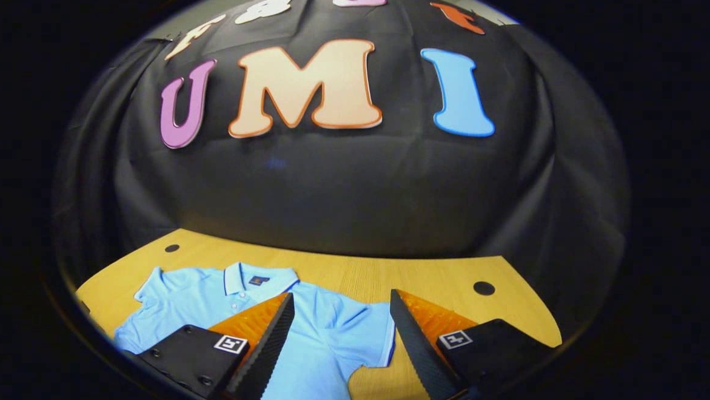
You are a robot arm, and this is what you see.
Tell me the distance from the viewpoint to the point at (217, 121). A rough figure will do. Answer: 378 millimeters.
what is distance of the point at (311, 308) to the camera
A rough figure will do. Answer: 284 millimeters.
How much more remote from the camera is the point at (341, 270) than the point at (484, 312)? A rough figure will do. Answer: 178 millimeters.
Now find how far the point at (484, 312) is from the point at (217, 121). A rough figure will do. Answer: 794 millimeters.
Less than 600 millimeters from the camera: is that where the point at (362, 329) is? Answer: Yes.
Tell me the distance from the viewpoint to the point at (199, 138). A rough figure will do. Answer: 389 millimeters.
